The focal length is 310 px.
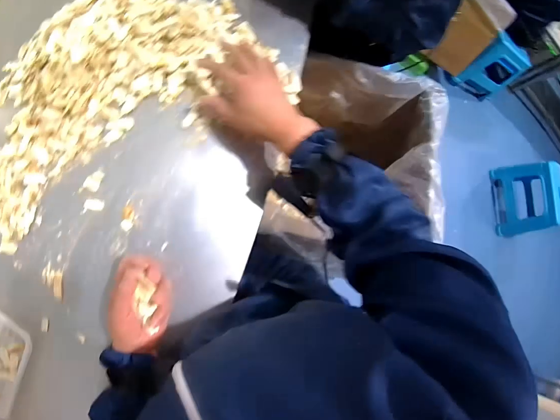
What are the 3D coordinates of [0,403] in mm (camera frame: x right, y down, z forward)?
(-442, 328, 280)

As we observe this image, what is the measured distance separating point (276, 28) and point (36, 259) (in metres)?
0.572

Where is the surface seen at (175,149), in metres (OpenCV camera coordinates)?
(-0.146, -0.089, 0.422)

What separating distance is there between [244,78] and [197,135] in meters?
0.110

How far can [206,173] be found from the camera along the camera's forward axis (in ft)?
1.403

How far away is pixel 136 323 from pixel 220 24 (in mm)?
488

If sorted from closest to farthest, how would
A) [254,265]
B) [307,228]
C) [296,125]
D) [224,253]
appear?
1. [296,125]
2. [224,253]
3. [254,265]
4. [307,228]

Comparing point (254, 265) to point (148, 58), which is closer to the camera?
point (148, 58)

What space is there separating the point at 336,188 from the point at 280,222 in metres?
0.214

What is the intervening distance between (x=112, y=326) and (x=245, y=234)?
0.224 m

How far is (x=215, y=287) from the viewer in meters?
0.422

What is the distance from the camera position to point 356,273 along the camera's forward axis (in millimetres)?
357

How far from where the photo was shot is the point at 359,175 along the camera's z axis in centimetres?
35.7

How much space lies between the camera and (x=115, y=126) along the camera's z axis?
40.1cm

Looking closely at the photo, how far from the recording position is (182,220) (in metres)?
0.415

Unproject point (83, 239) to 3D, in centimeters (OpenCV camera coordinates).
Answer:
(-27.7, 4.0, 37.7)

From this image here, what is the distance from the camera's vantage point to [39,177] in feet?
1.192

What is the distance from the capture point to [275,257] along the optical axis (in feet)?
1.828

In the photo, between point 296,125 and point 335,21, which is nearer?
point 296,125

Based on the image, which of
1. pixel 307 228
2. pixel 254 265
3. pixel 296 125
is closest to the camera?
pixel 296 125

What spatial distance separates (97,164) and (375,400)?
0.442 metres

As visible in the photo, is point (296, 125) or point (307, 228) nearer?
point (296, 125)

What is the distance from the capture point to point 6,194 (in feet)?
1.107
